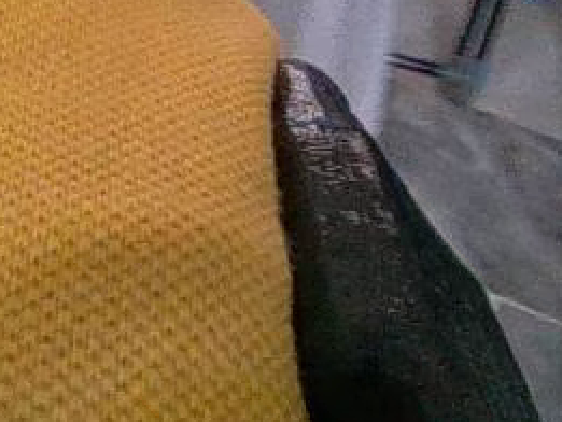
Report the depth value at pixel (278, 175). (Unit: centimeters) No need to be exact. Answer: 7 cm
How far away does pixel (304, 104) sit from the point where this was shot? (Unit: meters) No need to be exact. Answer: 0.07 m
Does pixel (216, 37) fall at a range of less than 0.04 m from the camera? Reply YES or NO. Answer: NO
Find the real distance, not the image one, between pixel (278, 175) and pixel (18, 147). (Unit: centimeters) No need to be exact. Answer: 2 cm
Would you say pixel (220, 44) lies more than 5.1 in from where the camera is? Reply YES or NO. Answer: NO
